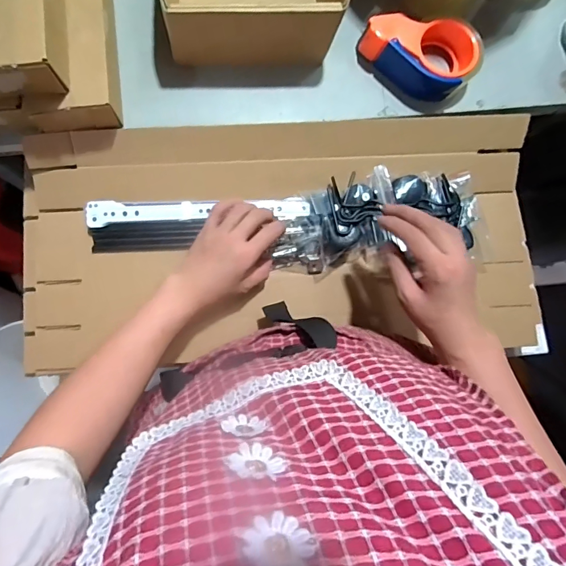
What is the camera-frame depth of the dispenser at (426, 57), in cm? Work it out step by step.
Edges: (357, 56), (482, 56)
True size parallel to the image plane ≈ 16.5 cm
Size in the image = 482 - 357 = 125 px
Focal length ≈ 400 px
Distance from the camera = focal length · true size / size in the image = 400 · 16.5 / 125 = 52.8 cm
